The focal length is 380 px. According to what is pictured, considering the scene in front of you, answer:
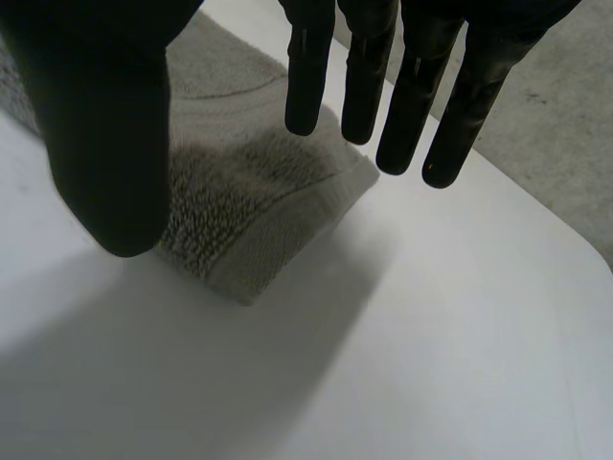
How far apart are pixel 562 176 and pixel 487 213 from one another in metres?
0.212

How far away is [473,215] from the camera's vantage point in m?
0.434

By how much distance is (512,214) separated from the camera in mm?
496

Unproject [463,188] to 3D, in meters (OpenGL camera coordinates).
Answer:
(0.199, 0.048, -0.468)

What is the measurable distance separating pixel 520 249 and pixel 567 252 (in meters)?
0.118

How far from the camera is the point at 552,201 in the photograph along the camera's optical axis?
1.921ft

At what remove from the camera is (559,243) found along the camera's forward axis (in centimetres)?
50.7

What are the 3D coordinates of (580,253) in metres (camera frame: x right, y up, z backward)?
(0.385, -0.037, -0.518)

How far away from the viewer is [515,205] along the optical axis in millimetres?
521

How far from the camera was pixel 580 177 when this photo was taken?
0.557 meters

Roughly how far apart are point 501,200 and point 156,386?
0.489 m

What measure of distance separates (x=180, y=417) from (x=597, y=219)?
0.650 m

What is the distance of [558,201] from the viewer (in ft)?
1.907

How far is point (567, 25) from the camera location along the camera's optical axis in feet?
1.653

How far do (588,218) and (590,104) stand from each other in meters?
0.168

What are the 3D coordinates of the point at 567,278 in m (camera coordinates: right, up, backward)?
(0.312, -0.061, -0.442)

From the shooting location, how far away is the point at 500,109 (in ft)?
1.884
